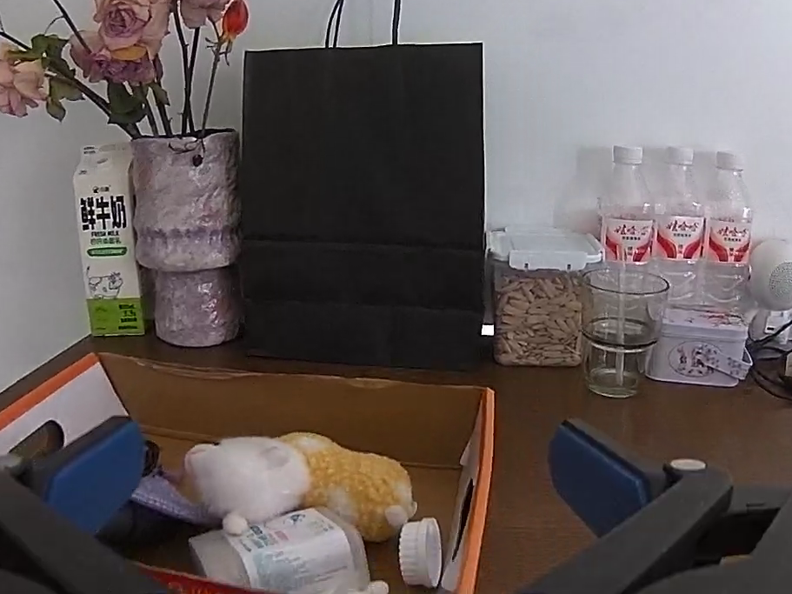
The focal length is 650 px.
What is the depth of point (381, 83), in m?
0.622
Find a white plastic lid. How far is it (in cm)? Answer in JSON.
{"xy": [422, 550], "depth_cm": 33.4}
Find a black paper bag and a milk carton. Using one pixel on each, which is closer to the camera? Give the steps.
Black paper bag: at (359, 143), depth ~ 63.8 cm
Milk carton: at (103, 174), depth ~ 72.2 cm
Compare the depths: 63.8 < 72.2
Closer to the camera: black paper bag
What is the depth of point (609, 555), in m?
0.066
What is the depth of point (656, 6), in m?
0.625
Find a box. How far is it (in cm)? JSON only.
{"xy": [702, 347], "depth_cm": 57.4}
